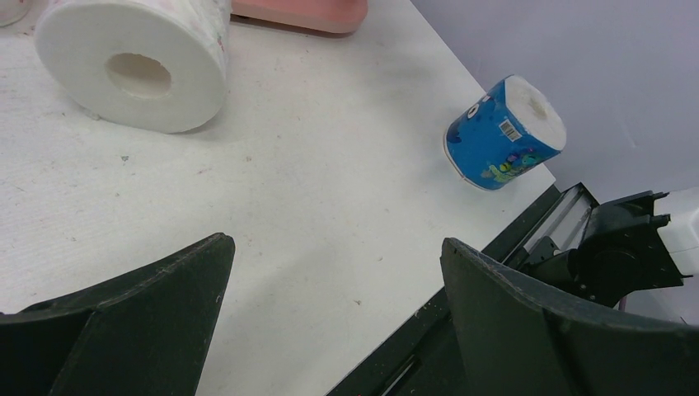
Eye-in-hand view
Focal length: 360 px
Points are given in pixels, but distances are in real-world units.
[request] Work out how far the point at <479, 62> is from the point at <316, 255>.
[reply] ~55.0 centimetres.
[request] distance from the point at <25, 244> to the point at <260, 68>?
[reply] ~25.6 centimetres.
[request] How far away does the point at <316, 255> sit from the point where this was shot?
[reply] ~30.0 centimetres.
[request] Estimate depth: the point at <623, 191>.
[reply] ~58.2 centimetres.
